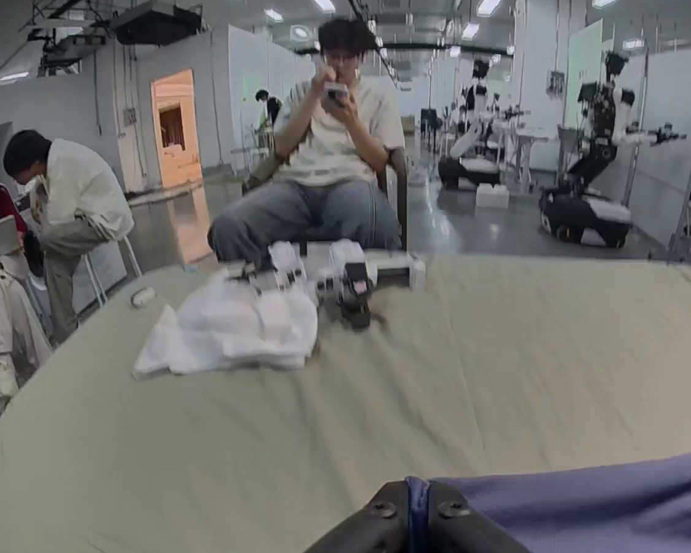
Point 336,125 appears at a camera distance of 52.0 inches.
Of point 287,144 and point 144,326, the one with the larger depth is point 287,144.
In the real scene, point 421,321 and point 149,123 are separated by 306.3 inches, point to point.
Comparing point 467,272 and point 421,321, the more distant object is point 467,272.
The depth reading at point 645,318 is 21.3 inches.
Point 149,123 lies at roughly 245.1 inches from the camera.
